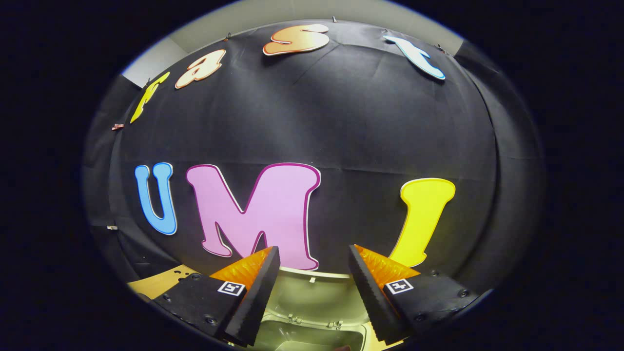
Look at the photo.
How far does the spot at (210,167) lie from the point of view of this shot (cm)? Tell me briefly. 29.4 cm, roughly.
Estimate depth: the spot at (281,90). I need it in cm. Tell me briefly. Around 27.4 cm.
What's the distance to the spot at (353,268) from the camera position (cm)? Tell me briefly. Roughly 11.3 cm.
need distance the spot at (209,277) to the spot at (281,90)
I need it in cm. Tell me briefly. I'd say 35.6 cm.
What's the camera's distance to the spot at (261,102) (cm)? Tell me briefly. Roughly 27.8 cm.
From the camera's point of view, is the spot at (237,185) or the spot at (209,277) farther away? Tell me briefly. the spot at (237,185)
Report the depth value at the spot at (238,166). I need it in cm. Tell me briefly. About 28.9 cm.
